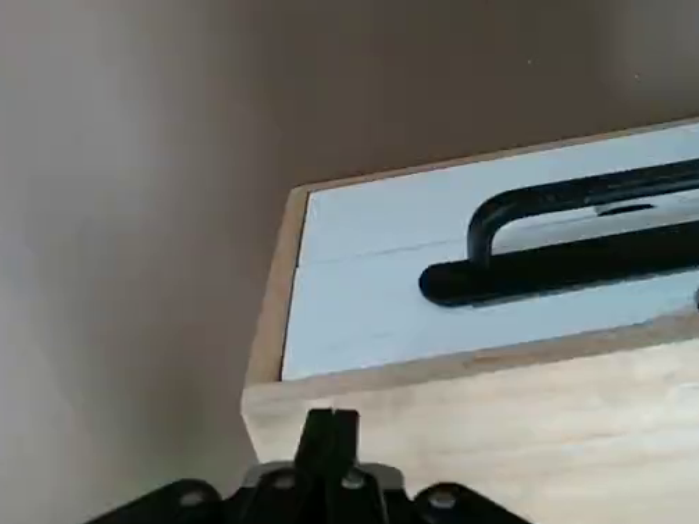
The estimated depth of point <352, 413> from the camera is 146 millimeters.
Point <392, 216> appears at a camera distance of 283 millimeters.
Point <28, 210> lies at roughly 358 millimeters from the camera.
Of point <437, 50> and point <680, 323>, the camera is farther from point <437, 50>.
